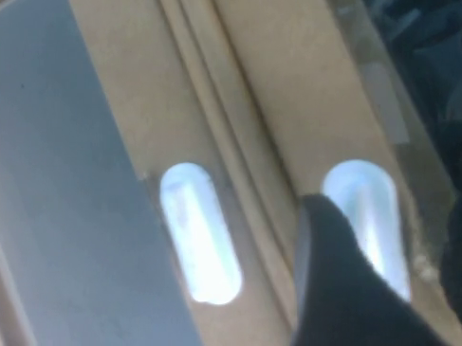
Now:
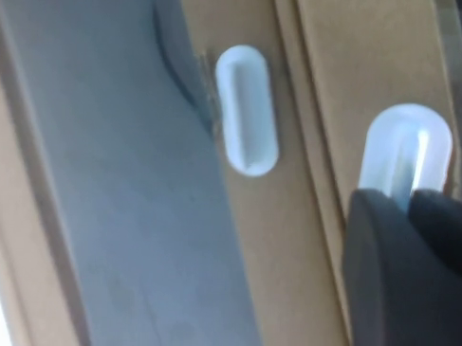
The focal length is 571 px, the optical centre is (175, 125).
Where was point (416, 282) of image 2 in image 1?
on the gripper
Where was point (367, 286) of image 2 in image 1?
on the gripper
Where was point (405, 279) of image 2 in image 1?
on the gripper
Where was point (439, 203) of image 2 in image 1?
on the gripper
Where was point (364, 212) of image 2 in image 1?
on the gripper
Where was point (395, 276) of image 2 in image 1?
on the gripper
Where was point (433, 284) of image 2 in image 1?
on the gripper
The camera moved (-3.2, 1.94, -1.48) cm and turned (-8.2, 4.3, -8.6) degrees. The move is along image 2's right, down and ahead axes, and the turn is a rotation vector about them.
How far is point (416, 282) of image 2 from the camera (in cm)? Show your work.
Same point in image 1: it moves with the camera, so can't triangulate
Depth by eye ≈ 8.0 cm
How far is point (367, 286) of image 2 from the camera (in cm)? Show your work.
Same point in image 1: it moves with the camera, so can't triangulate
Depth by eye ≈ 10.1 cm
